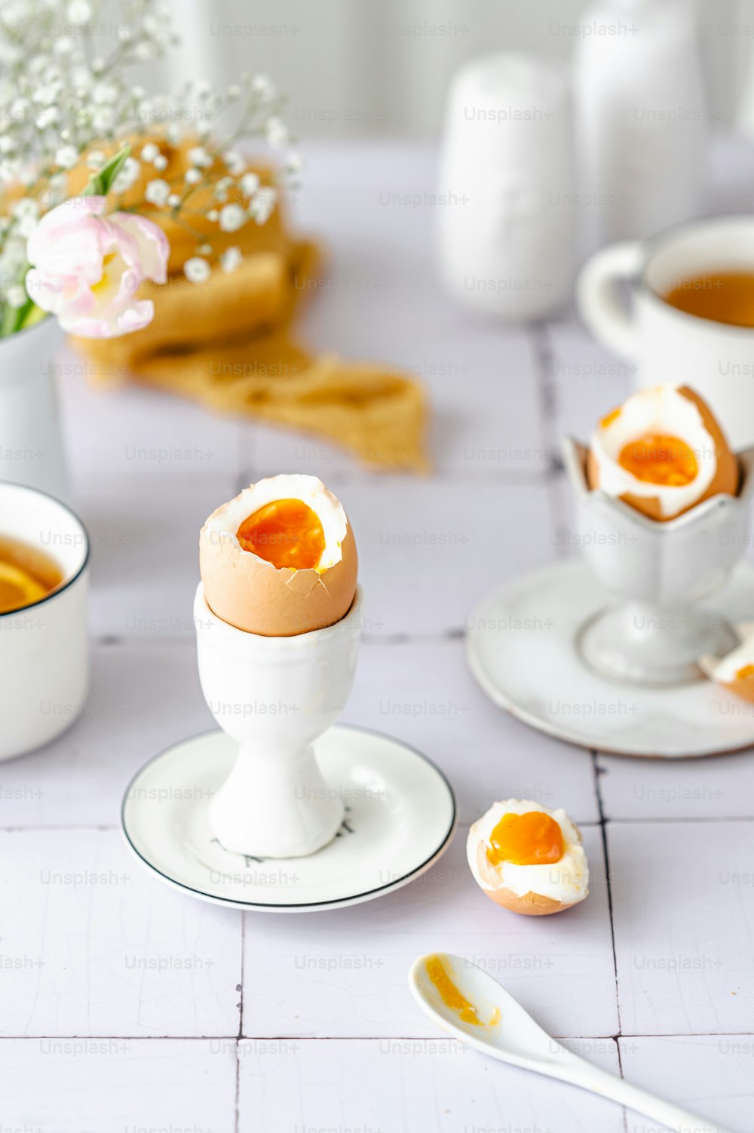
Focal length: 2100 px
**What's the range from the camera to the mustard yellow napkin?
1: 82.3 cm
2: 163.5 cm
3: 324.9 cm
4: 645.6 cm**
1

**What's the range from the camera to the white saucer near (314, 882)?
1: 95.7 cm
2: 163.0 cm
3: 56.2 cm**
3

**What's the range from the camera to the soft boiled egg near (280, 557)?
1: 99.7 cm
2: 54.2 cm**
2

**What's the range from the camera to pixel (681, 628)?
1: 17.3 cm
2: 33.4 cm
3: 64.4 cm
4: 9.0 cm**
3

